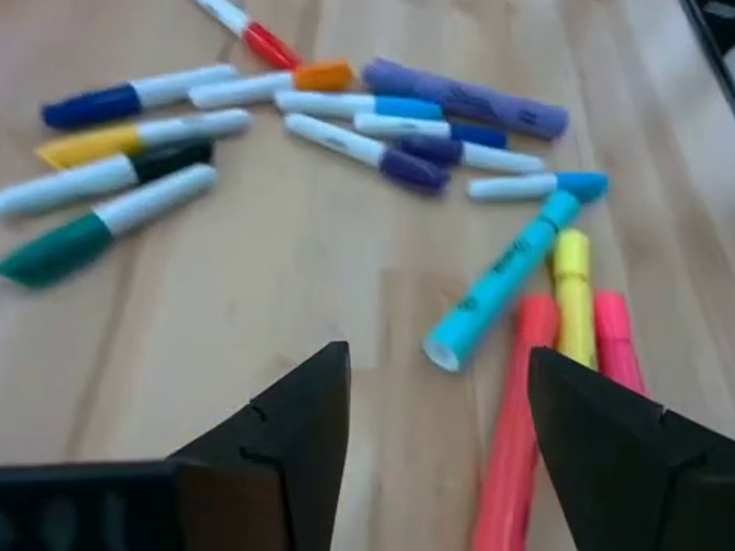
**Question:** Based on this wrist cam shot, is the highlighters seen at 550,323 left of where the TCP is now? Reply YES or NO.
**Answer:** NO

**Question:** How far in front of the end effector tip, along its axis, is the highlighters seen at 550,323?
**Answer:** 3.7 inches

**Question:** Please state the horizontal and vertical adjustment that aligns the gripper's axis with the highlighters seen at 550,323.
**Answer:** right by 2.1 inches, down by 1.3 inches

